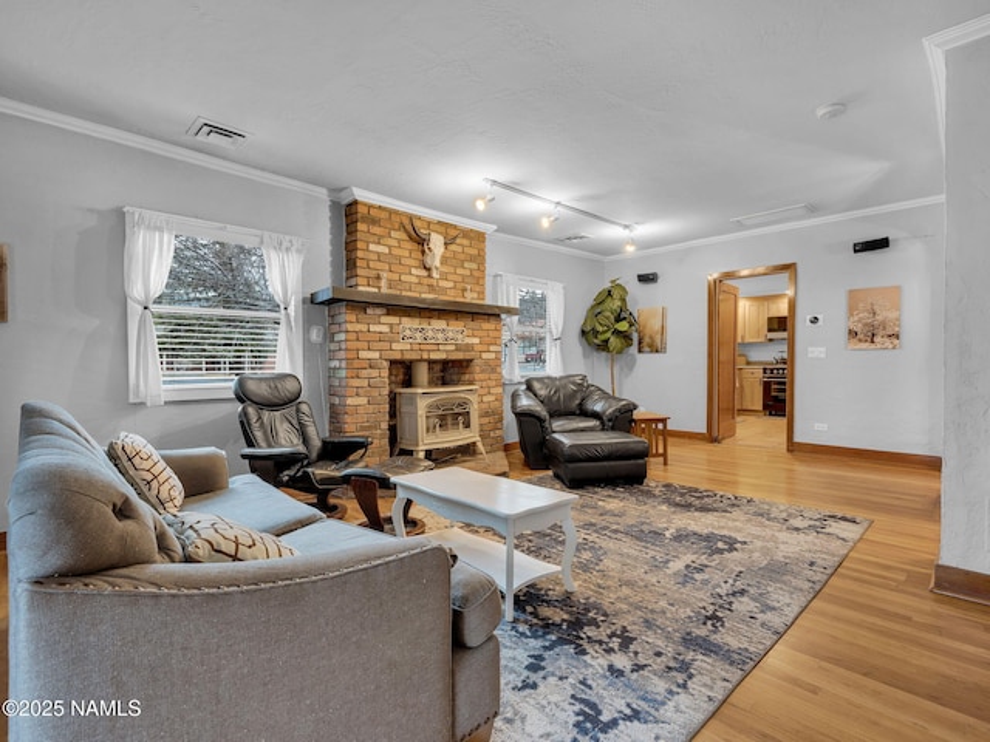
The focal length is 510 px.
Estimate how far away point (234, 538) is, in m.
1.208
